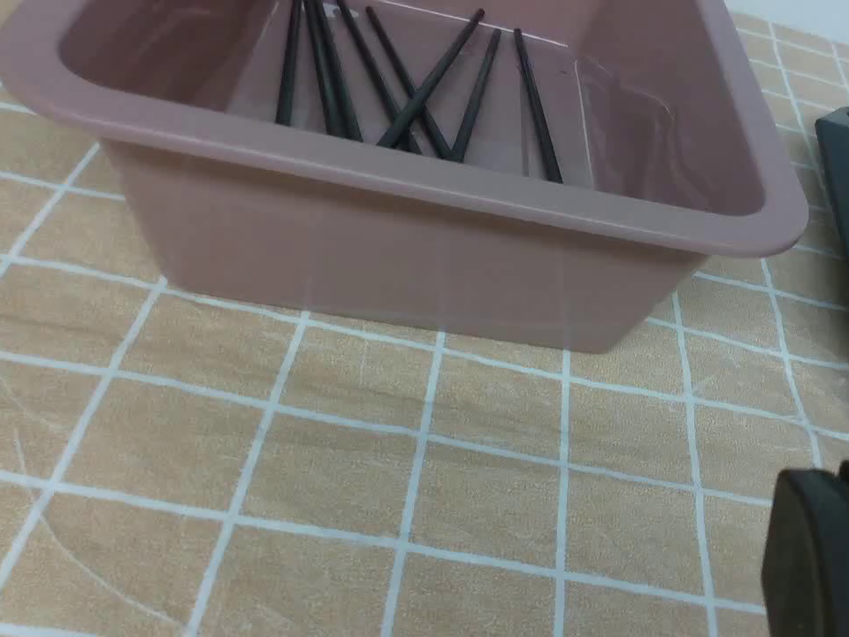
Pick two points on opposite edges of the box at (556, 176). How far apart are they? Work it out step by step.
Real span ≈ 20.3 cm
Endpoints: (118, 176), (797, 176)
Span in pixels = 797 − 118 = 679 px
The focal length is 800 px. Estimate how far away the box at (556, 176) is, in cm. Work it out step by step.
Distance from the camera = focal length × real span ÷ span in pixels = 800 × 20.3 ÷ 679 = 23.9 cm
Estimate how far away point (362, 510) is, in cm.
23.4
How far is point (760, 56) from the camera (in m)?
0.539
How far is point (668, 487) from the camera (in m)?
0.271
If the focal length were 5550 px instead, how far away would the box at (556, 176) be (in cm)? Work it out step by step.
Distance from the camera = focal length × real span ÷ span in pixels = 5550 × 20.3 ÷ 679 = 165.9 cm
